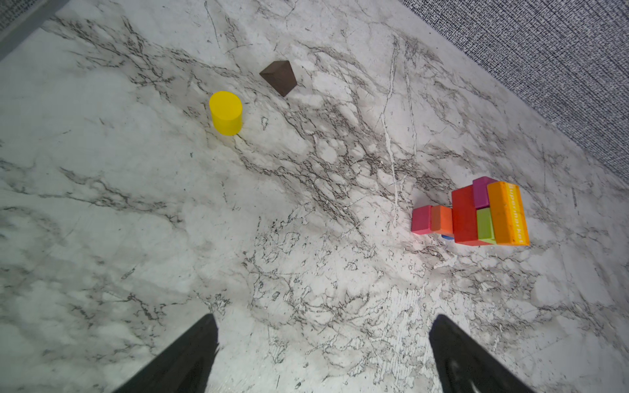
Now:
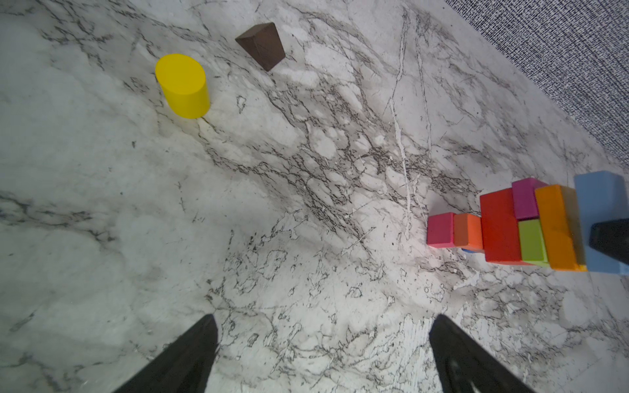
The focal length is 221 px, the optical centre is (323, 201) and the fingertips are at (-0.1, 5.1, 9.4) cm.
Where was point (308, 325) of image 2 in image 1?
[316, 288]
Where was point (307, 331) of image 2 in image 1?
[315, 292]
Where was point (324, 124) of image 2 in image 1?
[327, 137]
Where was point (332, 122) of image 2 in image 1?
[333, 134]
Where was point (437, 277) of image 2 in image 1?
[420, 258]
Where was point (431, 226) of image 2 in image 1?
[415, 216]
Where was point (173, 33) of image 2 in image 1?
[215, 72]
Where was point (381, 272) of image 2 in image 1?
[373, 252]
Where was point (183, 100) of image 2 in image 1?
[226, 123]
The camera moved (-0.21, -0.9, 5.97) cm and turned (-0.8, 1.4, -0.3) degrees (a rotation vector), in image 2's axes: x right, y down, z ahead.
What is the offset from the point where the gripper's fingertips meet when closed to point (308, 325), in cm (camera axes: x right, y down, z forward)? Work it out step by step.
Same point in image 1: (316, 288)
Lens distortion: small
With the camera's turn undone = (316, 288) rotated by (0.8, -1.4, 0.3) degrees = (310, 284)
Disparity in y = 284 - 325 = -41 px
Pixels from centre = 284 - 201 = 83 px
Depth = (focal length · move down - pixels from centre · move ahead) / disparity = (221 · (-0.9) - 83 · 5.97) / (-41) = (-198.9 - 495.51) / (-41) = -694.41 / (-41) = 16.9 cm
Right of the camera ≈ -1.2 cm
Down from the camera ≈ 8.8 cm
Offset = (right, down, depth) - fingertips = (-1.2, 8.8, 16.9) - (-0.1, 5.1, 9.4) = (-1.1, 3.7, 7.5) cm
Between the fingers? no
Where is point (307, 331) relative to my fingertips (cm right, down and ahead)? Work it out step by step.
Same point in image 1: (315, 292)
Lens distortion: small
With the camera's turn undone = (315, 292) rotated by (0.8, -1.4, 0.3) degrees = (309, 288)
Disparity in y = 288 - 331 = -43 px
Pixels from centre = 288 - 201 = 87 px
Depth = (focal length · move down - pixels from centre · move ahead) / disparity = (221 · (-0.9) - 87 · 5.97) / (-43) = (-198.9 - 519.39) / (-43) = -718.29 / (-43) = 16.7 cm
Right of the camera ≈ -1.2 cm
Down from the camera ≈ 9.2 cm
Offset = (right, down, depth) - fingertips = (-1.2, 9.2, 16.7) - (-0.1, 5.1, 9.4) = (-1.1, 4.1, 7.3) cm
Between the fingers? no
